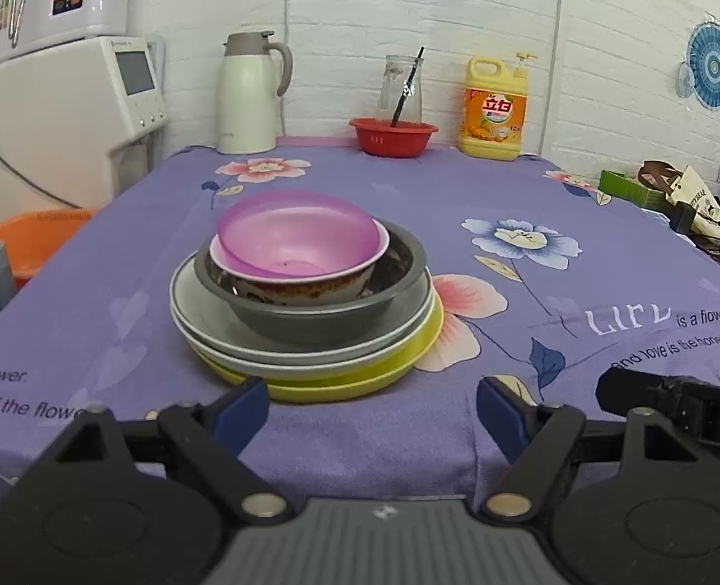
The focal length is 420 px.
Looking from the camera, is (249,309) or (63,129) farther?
(63,129)

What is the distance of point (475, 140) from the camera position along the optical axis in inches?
34.30

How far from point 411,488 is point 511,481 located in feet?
0.46

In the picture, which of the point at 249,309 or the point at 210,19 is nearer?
the point at 249,309

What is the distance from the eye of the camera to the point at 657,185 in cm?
88.1

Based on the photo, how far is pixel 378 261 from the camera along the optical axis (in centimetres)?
26.3

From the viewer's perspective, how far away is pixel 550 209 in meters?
0.57

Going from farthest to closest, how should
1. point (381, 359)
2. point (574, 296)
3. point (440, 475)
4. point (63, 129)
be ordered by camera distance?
1. point (63, 129)
2. point (574, 296)
3. point (381, 359)
4. point (440, 475)

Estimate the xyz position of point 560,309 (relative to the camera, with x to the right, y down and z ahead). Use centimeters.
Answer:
(17.0, 1.5, 32.8)

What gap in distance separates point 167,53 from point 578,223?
929 mm

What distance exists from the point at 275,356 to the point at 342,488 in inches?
2.90

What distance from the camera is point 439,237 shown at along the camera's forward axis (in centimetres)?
45.1

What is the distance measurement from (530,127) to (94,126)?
1019mm

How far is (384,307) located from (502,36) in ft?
3.11

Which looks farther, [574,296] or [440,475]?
[574,296]

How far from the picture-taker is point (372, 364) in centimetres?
22.4

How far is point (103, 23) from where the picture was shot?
0.57 meters

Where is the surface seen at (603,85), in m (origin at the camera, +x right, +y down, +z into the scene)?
(0.667, -0.577, 0.911)

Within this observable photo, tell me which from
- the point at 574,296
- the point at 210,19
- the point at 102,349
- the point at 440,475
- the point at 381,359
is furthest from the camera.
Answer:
the point at 210,19

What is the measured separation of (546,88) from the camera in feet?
3.01

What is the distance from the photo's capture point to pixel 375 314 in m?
0.23

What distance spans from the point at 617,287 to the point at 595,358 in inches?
5.61

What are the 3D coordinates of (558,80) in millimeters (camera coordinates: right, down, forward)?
(513, -556, 904)
